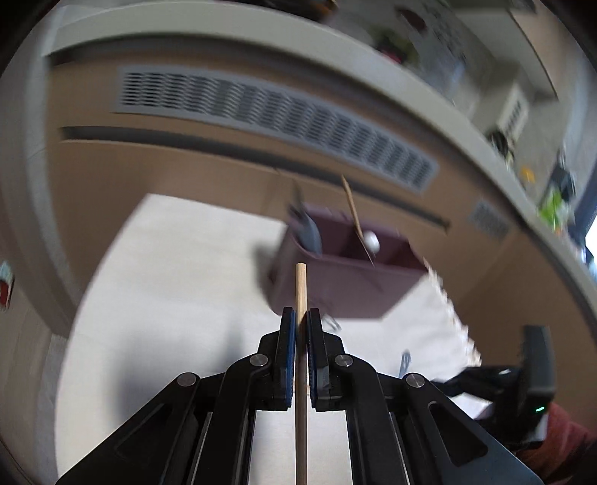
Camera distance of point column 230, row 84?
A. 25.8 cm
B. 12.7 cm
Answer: A
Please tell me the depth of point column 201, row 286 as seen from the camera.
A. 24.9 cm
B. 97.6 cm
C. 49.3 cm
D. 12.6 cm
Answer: A
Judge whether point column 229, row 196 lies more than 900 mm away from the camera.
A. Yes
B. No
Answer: B
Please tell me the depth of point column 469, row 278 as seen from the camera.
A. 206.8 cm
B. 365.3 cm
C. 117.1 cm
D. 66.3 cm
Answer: D
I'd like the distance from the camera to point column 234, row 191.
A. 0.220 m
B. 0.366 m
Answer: B
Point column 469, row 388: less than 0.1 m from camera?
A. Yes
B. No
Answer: B
